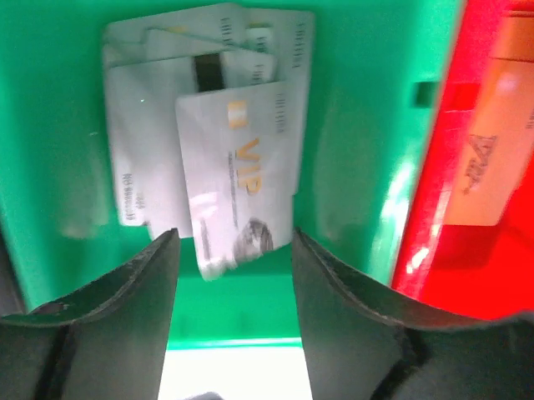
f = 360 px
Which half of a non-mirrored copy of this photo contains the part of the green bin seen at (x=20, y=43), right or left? left
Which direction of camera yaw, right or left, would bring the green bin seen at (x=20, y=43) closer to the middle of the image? left
